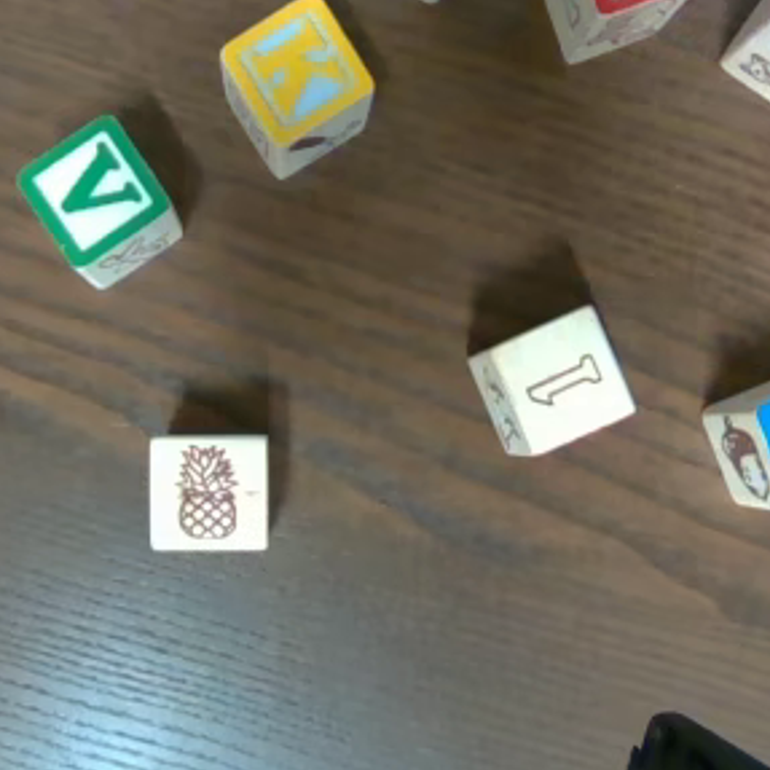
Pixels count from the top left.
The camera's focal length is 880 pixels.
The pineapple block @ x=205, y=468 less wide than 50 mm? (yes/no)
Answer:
Yes.
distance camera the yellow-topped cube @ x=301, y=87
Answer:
222 mm.
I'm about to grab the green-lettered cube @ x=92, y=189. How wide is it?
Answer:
30 mm.
